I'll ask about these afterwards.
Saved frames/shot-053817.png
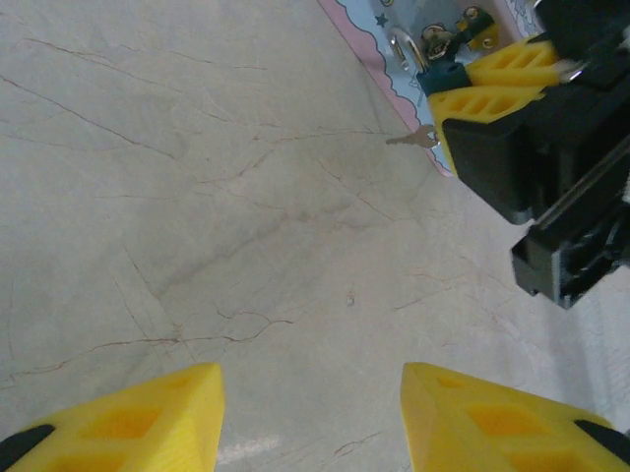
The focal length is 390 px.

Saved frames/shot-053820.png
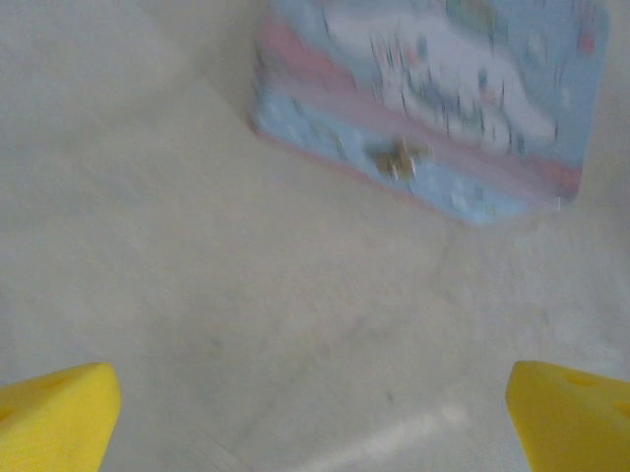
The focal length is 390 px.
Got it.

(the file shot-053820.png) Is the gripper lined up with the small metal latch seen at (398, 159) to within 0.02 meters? Nope
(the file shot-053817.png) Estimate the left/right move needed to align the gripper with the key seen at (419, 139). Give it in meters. 0.069 meters to the right
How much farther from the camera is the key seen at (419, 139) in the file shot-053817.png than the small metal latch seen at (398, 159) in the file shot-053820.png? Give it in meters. 0.044 meters
